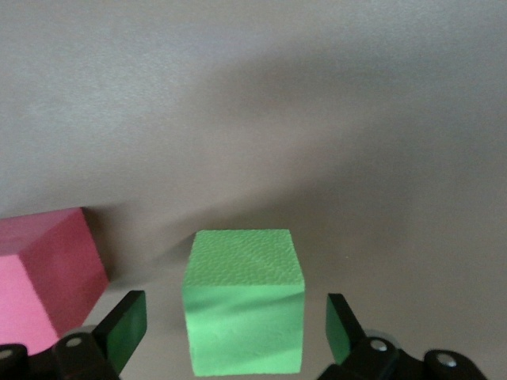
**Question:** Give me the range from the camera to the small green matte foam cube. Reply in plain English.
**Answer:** The z-distance from the camera to the small green matte foam cube is 151 mm.

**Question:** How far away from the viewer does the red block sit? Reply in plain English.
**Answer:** Relative to the camera, the red block sits at a depth of 156 mm.

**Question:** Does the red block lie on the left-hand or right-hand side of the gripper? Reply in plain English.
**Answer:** The lateral correction needed for the red block is to the left.

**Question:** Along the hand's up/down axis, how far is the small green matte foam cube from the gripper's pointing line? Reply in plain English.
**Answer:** In the tool frame, the up-or-down offset from the tool line to the small green matte foam cube is 19 mm up.

